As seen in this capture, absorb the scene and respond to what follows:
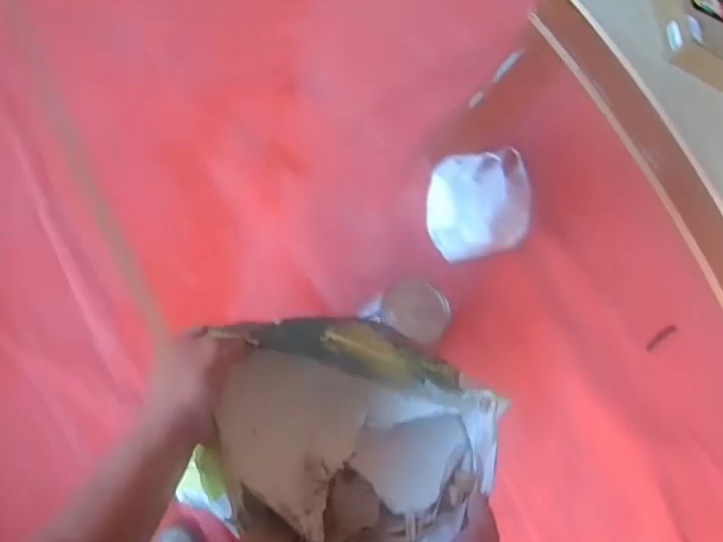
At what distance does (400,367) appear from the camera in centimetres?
56.0

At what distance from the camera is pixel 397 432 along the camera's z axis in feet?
1.98

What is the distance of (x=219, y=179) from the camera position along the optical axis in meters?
1.46

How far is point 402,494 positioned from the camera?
55.8 centimetres

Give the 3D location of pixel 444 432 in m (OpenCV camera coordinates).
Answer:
(0.088, 0.164, 0.616)

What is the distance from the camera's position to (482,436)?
58.7cm

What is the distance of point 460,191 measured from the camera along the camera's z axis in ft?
4.85

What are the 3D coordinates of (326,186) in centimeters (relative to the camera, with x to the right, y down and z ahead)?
(-8.5, -20.9, 151.4)

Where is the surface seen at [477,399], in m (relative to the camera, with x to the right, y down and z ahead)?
(0.115, 0.122, 0.583)

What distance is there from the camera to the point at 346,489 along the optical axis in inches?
21.98

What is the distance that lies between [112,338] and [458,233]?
2.812 feet

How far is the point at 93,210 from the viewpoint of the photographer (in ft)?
4.44

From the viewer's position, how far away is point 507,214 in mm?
1532

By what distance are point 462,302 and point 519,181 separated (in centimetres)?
35.2

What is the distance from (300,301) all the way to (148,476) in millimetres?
1035
